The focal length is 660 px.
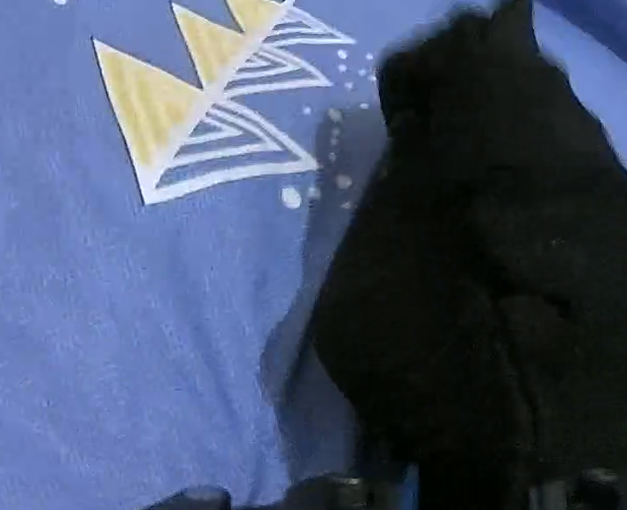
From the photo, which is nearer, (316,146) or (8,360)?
(8,360)

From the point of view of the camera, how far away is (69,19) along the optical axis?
21.7 centimetres

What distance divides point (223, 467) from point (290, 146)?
11.2 cm

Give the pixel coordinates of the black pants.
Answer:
(530, 251)

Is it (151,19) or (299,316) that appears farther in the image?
(151,19)

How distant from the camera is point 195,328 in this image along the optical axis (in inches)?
6.67

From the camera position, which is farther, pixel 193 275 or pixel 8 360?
pixel 193 275

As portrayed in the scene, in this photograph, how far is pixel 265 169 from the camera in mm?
210

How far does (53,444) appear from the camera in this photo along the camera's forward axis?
0.140 metres

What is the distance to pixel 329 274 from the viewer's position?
0.178m

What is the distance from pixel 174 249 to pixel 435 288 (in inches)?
2.84

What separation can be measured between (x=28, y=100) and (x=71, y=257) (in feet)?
0.196

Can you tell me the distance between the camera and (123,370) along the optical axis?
15.6 centimetres

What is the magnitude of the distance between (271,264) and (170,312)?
35 millimetres

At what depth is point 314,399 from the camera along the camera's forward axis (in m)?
0.171

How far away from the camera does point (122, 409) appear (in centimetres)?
15.1

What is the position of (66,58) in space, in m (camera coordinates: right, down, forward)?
(-0.086, -0.065, 0.206)

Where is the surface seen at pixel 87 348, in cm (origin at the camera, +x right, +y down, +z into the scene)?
(-5.7, 2.2, 15.5)
